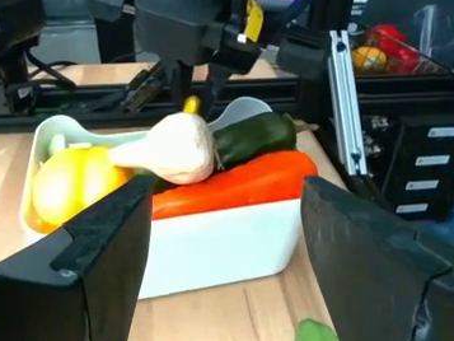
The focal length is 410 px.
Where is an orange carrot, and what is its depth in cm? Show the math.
Position in the image: (263, 181)
Edge pixels: (231, 169), (237, 207)
Apparent size = sqrt((237 - 231)^2 + (207 - 169)^2) = 38 px
True size: about 2.5 cm
Depth = focal length * true size / apparent size = 410 * 2.5 / 38 = 27.0 cm
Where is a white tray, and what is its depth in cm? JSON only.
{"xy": [216, 248], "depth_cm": 26.2}
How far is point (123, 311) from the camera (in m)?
0.078
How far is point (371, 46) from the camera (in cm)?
94.4
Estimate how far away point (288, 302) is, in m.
0.286
